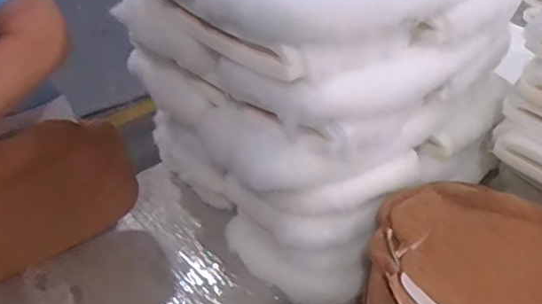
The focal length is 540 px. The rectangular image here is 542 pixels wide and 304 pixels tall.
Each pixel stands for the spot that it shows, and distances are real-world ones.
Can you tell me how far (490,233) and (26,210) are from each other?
0.672m

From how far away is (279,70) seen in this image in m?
0.611

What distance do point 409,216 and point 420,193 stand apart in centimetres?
5.1

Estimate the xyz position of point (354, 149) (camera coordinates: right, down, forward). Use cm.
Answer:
(10.2, -0.3, 65.3)

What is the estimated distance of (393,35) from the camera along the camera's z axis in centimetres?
63.3

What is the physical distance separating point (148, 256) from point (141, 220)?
3.23 inches

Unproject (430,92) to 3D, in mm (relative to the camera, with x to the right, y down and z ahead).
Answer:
(220, -82, 724)

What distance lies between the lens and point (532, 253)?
0.675m

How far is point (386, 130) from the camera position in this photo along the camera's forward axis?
673 mm

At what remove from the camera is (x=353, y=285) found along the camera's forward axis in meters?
0.791

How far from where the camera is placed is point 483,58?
0.769 metres

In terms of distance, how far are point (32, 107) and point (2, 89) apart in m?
0.068

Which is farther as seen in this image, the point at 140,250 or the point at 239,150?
the point at 140,250

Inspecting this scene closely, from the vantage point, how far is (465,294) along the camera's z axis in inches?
25.44

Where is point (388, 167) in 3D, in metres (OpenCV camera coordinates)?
(0.161, 0.022, 0.725)

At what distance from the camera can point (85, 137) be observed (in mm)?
855

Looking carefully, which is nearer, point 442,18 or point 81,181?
point 442,18

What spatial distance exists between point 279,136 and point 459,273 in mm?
283

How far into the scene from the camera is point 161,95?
0.892m

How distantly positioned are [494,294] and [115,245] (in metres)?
0.612

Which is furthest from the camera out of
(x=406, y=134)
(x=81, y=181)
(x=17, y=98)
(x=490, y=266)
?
(x=81, y=181)

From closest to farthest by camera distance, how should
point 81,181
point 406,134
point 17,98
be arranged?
point 406,134
point 17,98
point 81,181

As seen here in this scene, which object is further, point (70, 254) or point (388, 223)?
point (70, 254)
